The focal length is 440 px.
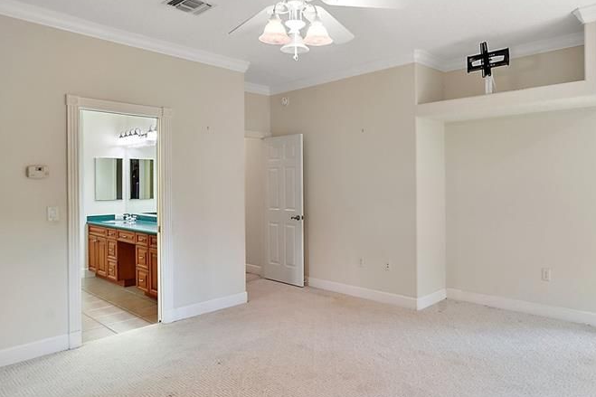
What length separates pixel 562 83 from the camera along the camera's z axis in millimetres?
3506

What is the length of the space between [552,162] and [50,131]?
4.41m

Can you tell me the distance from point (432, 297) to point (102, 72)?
391cm

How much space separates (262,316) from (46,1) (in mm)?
3215

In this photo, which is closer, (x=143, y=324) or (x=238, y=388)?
(x=238, y=388)

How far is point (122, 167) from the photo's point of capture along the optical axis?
7.10 meters

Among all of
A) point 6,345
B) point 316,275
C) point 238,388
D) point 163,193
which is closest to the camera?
point 238,388

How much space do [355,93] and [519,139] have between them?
1915mm

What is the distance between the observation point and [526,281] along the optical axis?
417 centimetres

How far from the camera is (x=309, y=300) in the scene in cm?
502

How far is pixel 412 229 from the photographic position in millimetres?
4548

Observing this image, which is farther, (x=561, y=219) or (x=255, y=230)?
(x=255, y=230)

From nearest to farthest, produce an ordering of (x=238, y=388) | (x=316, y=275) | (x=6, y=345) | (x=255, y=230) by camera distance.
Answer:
(x=238, y=388)
(x=6, y=345)
(x=316, y=275)
(x=255, y=230)

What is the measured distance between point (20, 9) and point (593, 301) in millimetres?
5348

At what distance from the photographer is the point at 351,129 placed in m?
5.12

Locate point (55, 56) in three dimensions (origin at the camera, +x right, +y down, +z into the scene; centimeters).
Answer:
(-192, -115, 379)

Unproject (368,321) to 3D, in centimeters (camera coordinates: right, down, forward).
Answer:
(70, 119, 421)

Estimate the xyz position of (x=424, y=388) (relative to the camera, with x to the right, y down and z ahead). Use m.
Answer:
(0.84, 1.25, 2.81)

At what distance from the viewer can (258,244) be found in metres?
6.62

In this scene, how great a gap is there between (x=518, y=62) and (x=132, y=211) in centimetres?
590

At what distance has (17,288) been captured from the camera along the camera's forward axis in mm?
3677

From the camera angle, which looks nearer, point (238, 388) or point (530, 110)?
point (238, 388)

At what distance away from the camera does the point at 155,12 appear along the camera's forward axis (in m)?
3.57
